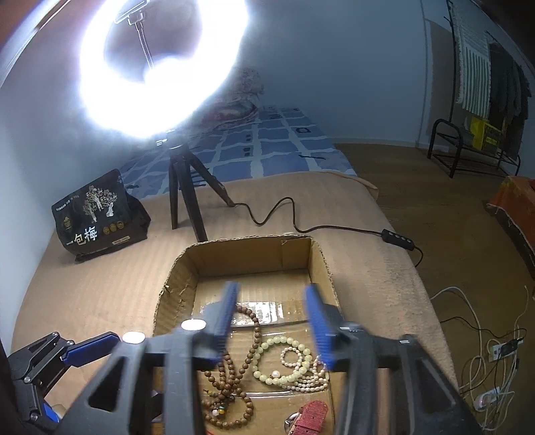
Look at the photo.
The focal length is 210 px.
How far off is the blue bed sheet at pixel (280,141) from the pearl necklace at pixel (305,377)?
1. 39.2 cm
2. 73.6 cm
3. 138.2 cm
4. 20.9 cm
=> 2.
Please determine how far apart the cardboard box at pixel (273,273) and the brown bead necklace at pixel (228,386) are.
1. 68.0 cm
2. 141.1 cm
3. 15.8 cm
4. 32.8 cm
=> 3.
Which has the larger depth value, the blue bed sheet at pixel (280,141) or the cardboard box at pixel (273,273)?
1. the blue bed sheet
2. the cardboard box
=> 1.
